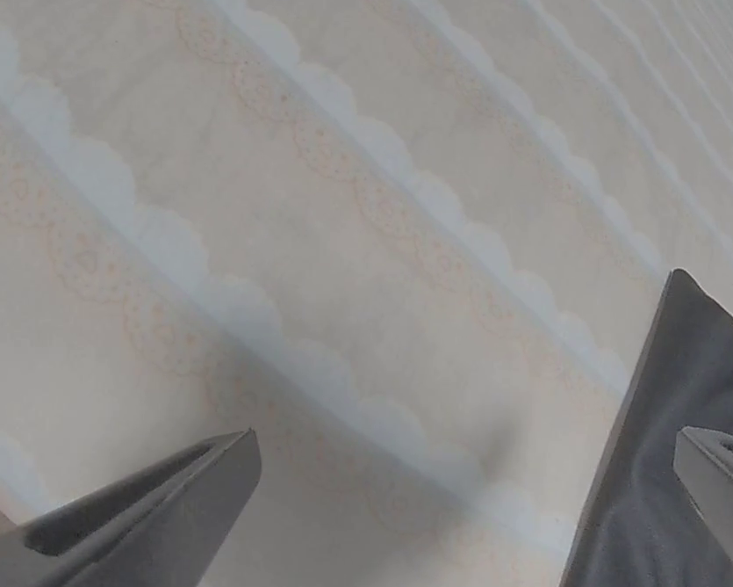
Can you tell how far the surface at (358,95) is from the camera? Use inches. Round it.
6 inches
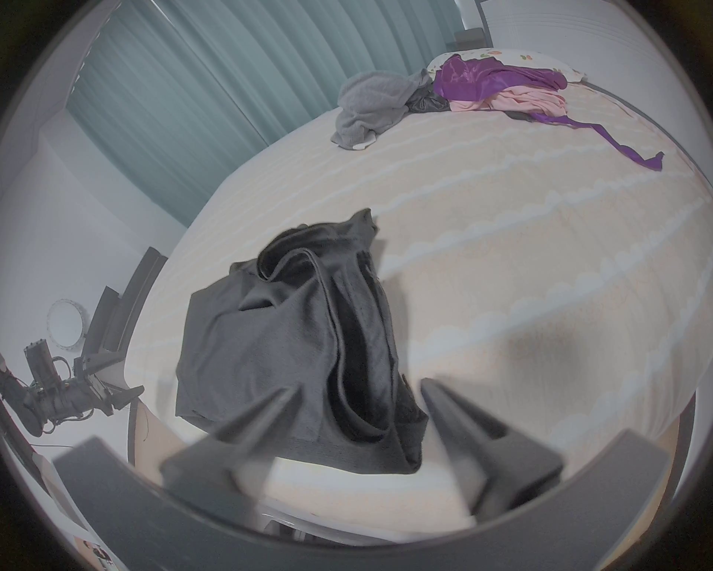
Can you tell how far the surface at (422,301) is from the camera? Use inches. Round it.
5 inches
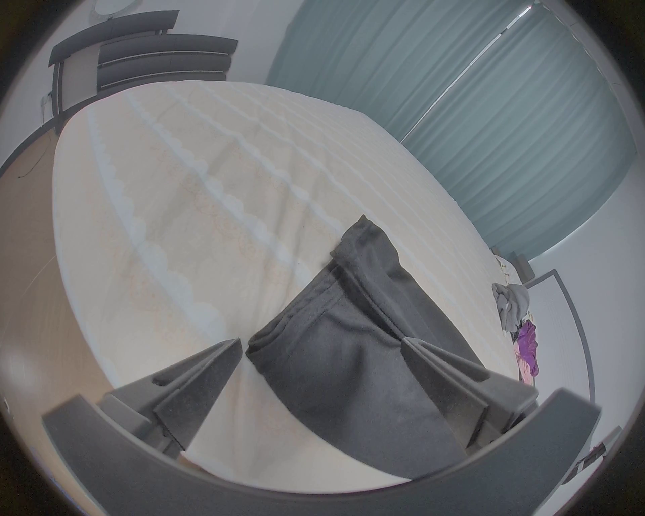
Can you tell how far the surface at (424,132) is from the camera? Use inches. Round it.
43 inches
